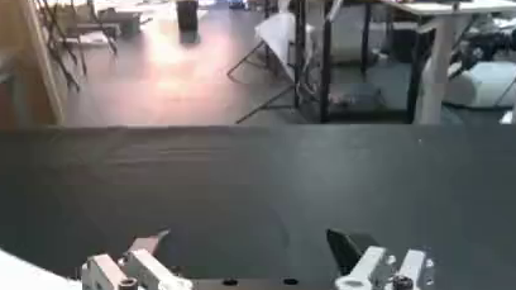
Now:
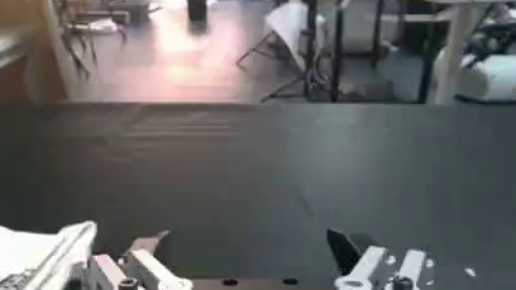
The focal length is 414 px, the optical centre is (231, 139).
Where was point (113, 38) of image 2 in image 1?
[103, 51]
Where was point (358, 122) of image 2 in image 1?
[343, 142]
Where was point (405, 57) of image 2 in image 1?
[394, 64]
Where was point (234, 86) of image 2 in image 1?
[225, 97]
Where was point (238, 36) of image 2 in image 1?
[229, 46]
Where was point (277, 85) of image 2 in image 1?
[268, 96]
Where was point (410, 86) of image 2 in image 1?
[399, 93]
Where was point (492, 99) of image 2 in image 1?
[480, 106]
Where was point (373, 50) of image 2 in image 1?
[363, 57]
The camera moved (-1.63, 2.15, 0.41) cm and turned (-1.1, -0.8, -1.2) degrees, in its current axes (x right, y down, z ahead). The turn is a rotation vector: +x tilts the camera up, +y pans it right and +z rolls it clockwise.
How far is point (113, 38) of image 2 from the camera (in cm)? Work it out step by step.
Same point in image 1: (103, 51)
Lens distortion: small
Without the rotation = (103, 51) rotated by (1.1, 0.8, 1.2) degrees = (111, 40)
Disparity in x = 111 − 113 = -2 px, too small to triangulate
Depth ≈ 461.7 cm
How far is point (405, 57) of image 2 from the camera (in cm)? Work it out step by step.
Same point in image 1: (394, 64)
Lens distortion: small
Without the rotation = (394, 64) rotated by (1.1, 0.8, 1.2) degrees = (403, 59)
Disparity in x = 403 − 405 = -2 px, too small to triangulate
Depth ≈ 360.0 cm
